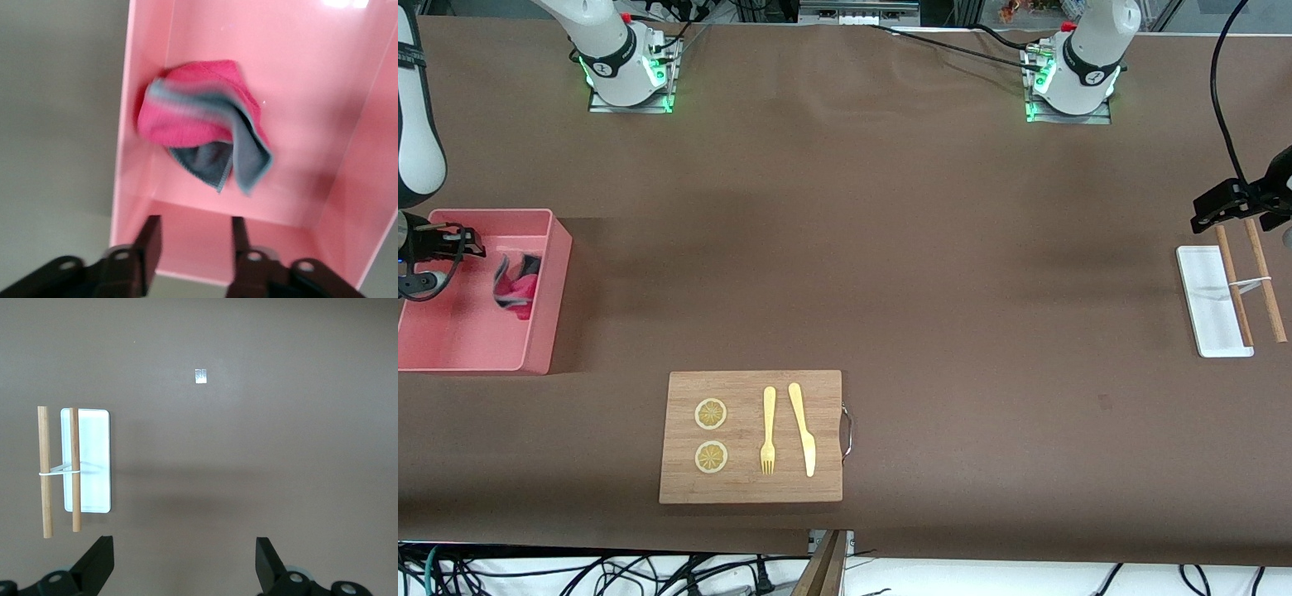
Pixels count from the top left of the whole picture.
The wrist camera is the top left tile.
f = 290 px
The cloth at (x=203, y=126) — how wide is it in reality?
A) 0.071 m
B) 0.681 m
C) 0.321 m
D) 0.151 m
D
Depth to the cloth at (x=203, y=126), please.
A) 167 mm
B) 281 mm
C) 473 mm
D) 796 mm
B
